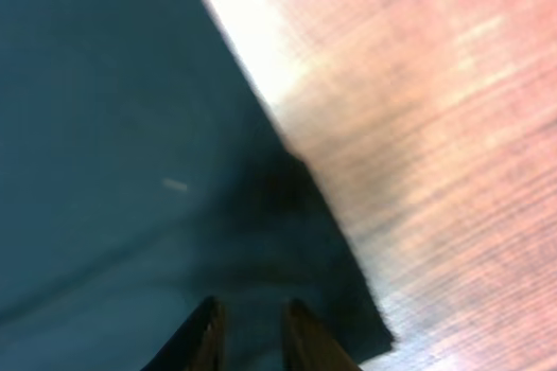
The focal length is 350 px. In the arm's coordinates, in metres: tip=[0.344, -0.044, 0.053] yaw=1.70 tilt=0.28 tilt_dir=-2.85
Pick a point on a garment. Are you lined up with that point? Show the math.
Garment: pixel (119, 200)
Going straight down, the gripper lands at: (258, 249)
Gap right in the image ≈ -0.062 m
Gap up in the image ≈ 0.021 m
Image right, in the arm's axes = (cos(yaw), sin(yaw)) = (cos(1.70), sin(1.70)) = (-0.129, 0.992)
Image up, in the arm's axes = (-sin(yaw), cos(yaw)) = (-0.992, -0.129)
Move = gap right · image right + gap up · image up = -0.062 · (-0.129, 0.992) + 0.021 · (-0.992, -0.129) = (-0.013, -0.064) m
Goal = tip + move = (0.344, -0.044) + (-0.013, -0.064) = (0.331, -0.108) m
Length of the move = √((-0.013)² + (-0.064)²) = 0.065 m
Lined up (within 0.02 m)? 0.065 ≥ 0.02, so no
